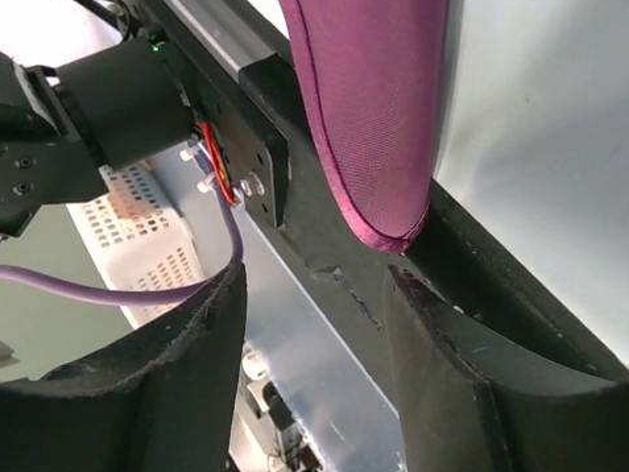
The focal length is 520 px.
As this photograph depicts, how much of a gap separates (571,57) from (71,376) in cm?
10.1

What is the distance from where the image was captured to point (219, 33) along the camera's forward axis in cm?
25.3

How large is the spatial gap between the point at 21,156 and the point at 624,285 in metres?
0.240

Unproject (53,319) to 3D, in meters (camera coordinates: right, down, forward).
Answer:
(-0.512, 0.164, 1.017)

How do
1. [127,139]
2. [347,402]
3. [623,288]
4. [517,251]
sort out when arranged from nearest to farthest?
[623,288], [517,251], [127,139], [347,402]

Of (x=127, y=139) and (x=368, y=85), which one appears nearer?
(x=368, y=85)

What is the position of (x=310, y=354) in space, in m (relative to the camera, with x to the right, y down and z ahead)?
(-0.003, 0.090, 0.399)

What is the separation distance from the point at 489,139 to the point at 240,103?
0.474 ft

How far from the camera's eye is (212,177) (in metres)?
0.380

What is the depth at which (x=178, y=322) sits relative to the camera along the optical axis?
99mm

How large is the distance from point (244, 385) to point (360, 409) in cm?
49.6

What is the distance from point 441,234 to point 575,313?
54 mm

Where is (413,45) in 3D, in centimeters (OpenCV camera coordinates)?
(2.4, -4.6, 12.2)

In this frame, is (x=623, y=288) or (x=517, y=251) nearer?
(x=623, y=288)

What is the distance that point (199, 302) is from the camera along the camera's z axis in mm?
112

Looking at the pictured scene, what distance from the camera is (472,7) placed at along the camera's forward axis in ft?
0.355

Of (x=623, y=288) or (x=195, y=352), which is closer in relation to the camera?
(x=195, y=352)

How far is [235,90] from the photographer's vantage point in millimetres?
245

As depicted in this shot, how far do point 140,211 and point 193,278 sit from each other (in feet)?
0.376

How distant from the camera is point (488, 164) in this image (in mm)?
129

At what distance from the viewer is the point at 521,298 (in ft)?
0.508

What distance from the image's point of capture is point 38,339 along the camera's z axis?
3.348ft

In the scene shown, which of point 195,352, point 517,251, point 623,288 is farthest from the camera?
point 517,251
